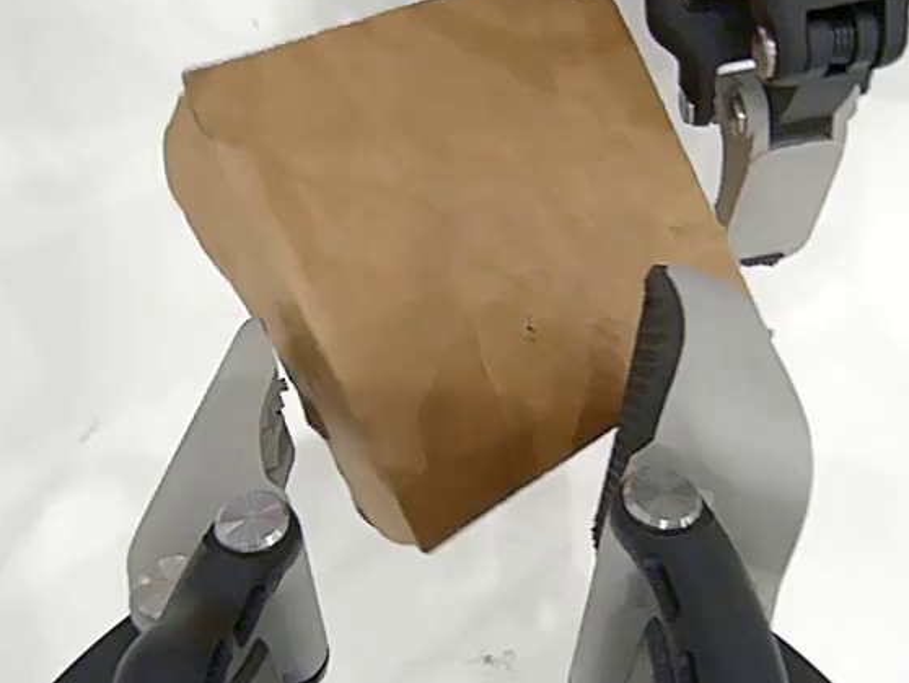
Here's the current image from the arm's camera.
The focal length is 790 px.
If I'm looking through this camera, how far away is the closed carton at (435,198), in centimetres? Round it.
Approximately 12 cm.

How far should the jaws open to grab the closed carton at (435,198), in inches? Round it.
Just about 3 in.

